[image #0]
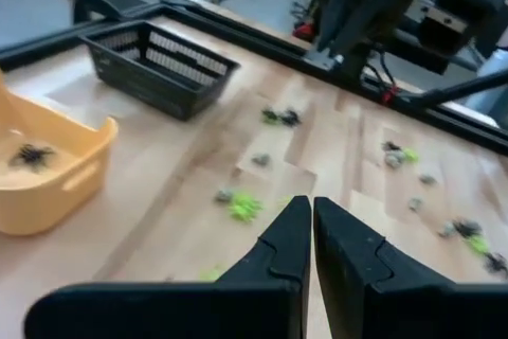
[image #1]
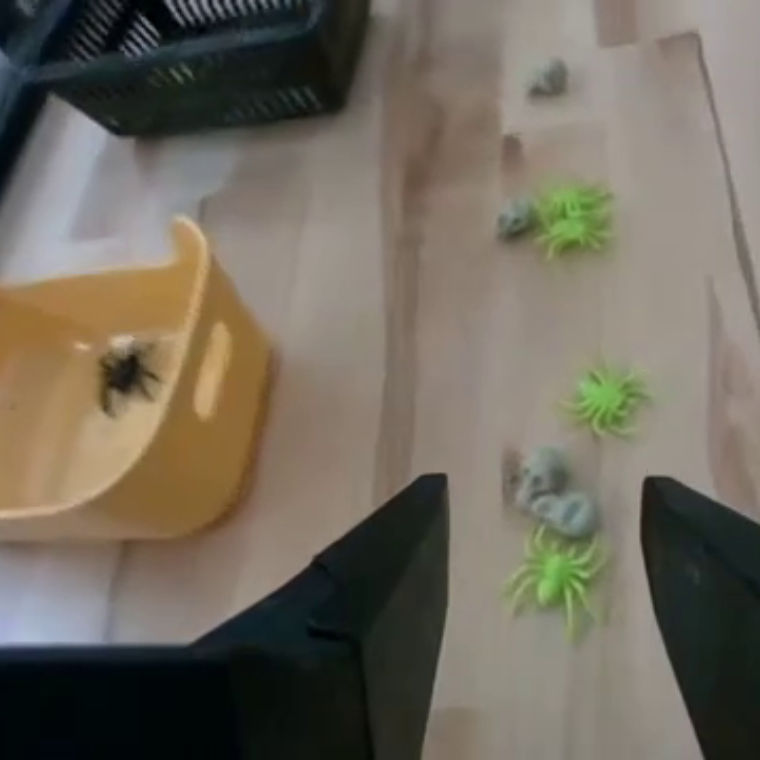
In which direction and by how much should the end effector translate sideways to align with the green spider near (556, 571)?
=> It comes to 1.0cm to the right.
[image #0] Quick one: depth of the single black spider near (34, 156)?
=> Close to 28.9cm.
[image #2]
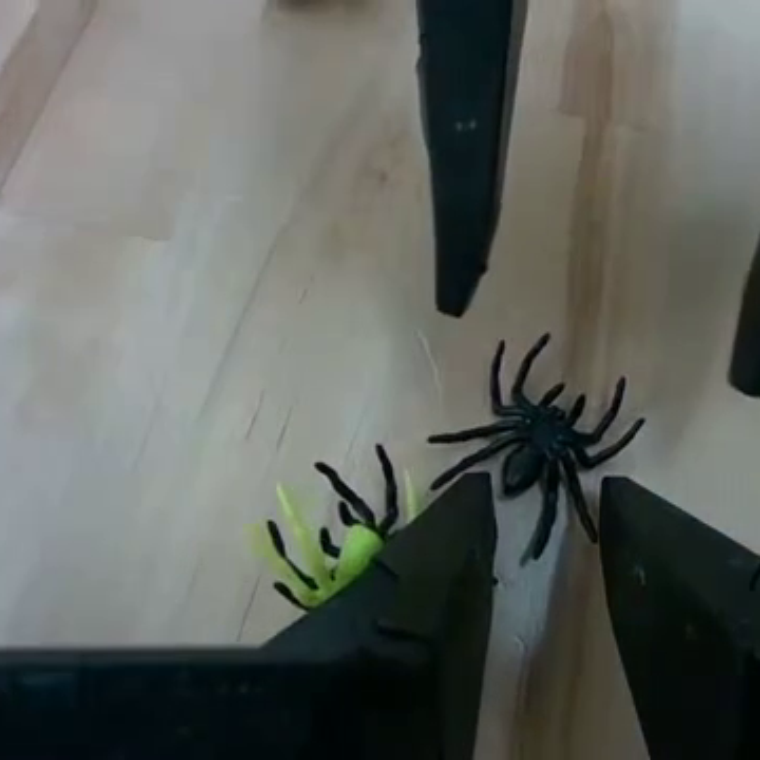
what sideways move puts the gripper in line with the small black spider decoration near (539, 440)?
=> Roughly 0.1cm to the left for the small black spider decoration near (539, 440).
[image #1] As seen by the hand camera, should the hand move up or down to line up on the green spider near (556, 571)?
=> Should be down.
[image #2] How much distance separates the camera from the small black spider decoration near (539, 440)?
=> It's roughly 11.4cm from the lens.
